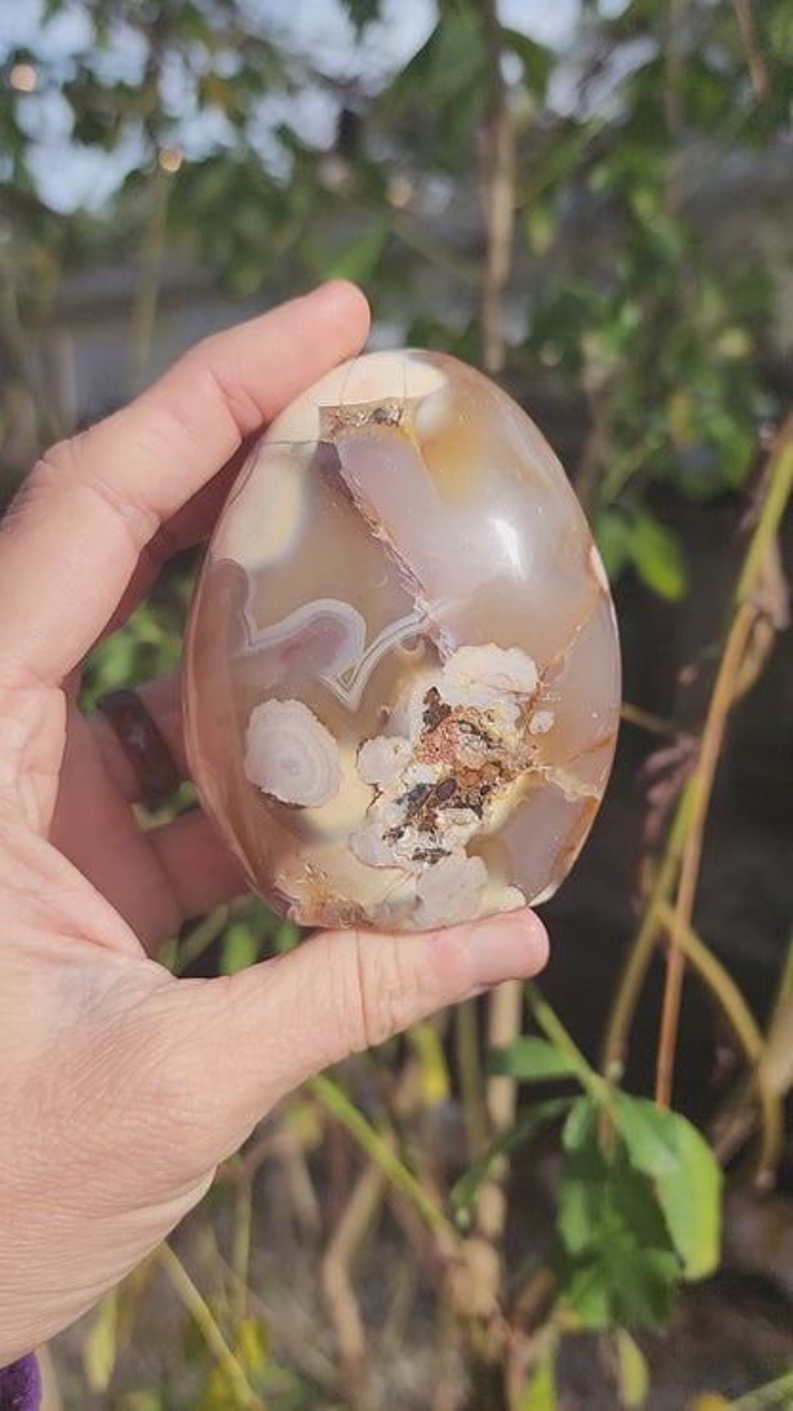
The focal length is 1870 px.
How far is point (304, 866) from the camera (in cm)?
29.2
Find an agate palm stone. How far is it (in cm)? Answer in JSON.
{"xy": [403, 654], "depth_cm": 28.2}
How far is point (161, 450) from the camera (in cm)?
31.8
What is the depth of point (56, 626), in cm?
30.5
